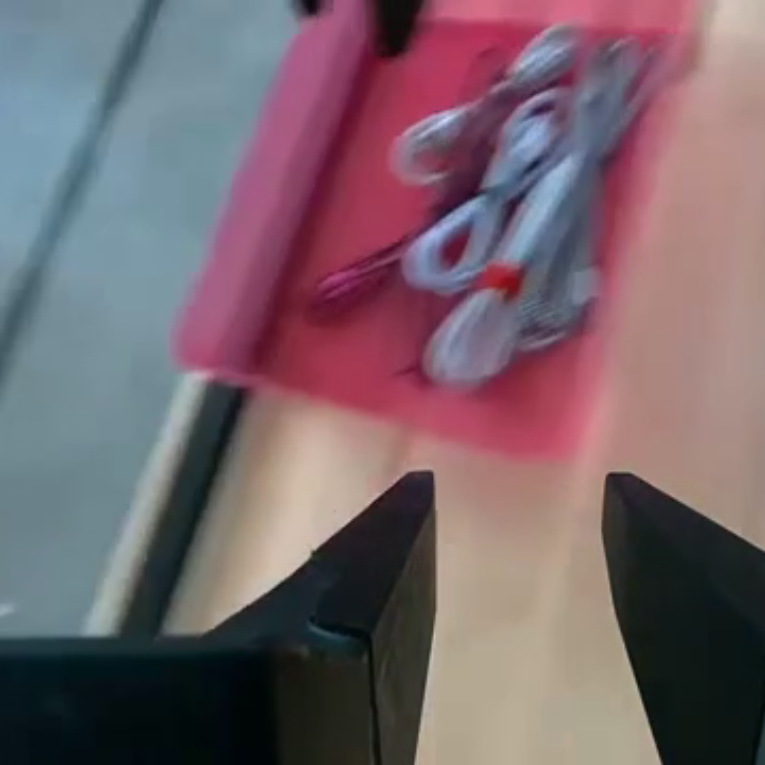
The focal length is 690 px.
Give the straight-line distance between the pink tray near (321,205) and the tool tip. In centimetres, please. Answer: 31 centimetres.
